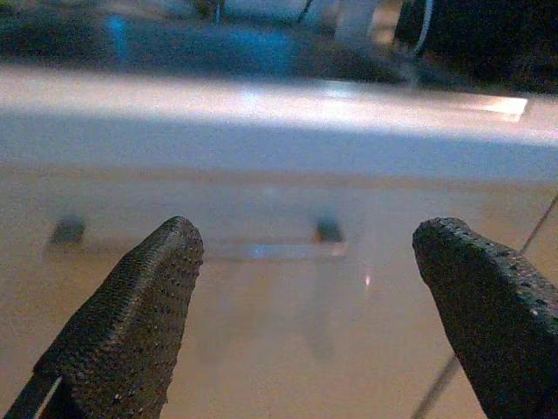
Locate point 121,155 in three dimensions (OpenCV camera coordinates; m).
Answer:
(-0.092, -0.031, 0.202)

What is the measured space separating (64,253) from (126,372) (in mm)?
216

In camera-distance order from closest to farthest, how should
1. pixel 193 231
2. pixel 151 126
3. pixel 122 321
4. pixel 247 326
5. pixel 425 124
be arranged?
pixel 122 321 < pixel 193 231 < pixel 151 126 < pixel 425 124 < pixel 247 326

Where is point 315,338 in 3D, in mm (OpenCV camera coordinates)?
(32, 125, 348)

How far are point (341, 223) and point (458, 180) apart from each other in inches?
3.43

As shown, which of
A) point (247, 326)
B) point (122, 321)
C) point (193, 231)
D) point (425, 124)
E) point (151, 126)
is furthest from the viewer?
point (247, 326)

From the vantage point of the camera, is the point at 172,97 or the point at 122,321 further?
the point at 172,97

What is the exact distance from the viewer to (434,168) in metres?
0.239

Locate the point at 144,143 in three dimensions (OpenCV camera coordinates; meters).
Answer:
(-0.078, -0.038, 0.200)

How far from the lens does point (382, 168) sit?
23.3 cm

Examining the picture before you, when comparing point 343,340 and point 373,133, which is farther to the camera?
point 343,340

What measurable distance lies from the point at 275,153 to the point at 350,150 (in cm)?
4.8

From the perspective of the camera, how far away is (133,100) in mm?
207

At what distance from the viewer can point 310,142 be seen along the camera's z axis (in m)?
0.216

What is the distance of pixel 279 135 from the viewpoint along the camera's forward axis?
0.690ft

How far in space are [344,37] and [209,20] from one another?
0.237 metres

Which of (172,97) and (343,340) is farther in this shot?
(343,340)

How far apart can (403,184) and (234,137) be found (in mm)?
120

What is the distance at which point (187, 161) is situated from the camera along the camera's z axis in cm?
21.0

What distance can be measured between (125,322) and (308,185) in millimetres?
181

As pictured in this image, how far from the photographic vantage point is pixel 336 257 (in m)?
0.282

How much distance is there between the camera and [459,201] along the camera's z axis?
0.262 metres

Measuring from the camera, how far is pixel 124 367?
61mm
